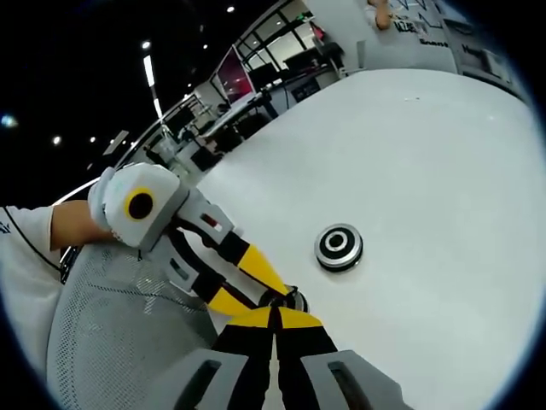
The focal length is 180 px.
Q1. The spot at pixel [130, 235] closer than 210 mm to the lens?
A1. Yes.

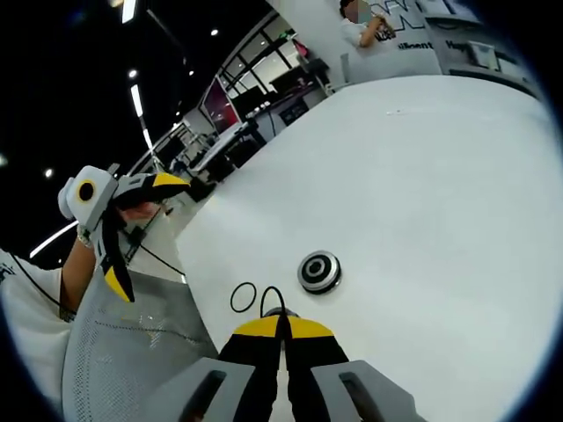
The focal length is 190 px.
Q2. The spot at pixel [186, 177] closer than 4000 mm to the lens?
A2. Yes.

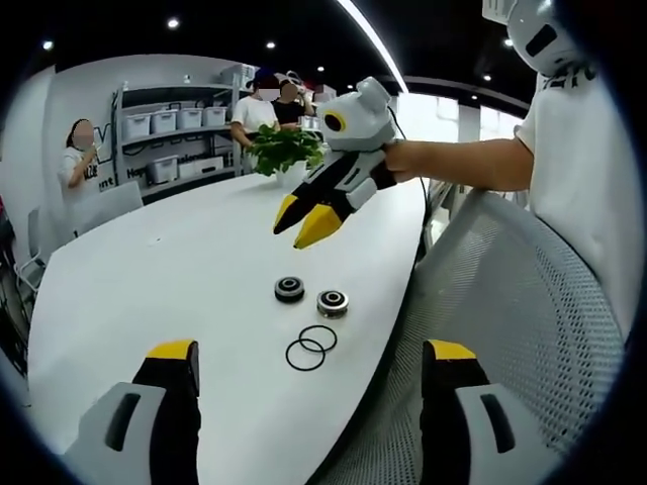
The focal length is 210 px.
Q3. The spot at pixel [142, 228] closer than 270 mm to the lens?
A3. No.

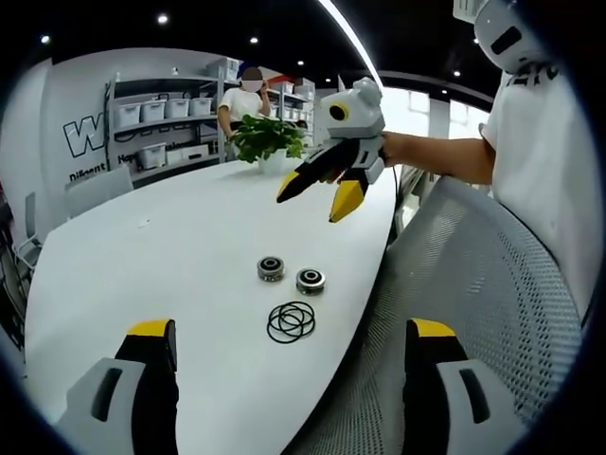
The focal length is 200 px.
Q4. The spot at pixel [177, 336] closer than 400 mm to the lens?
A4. Yes.

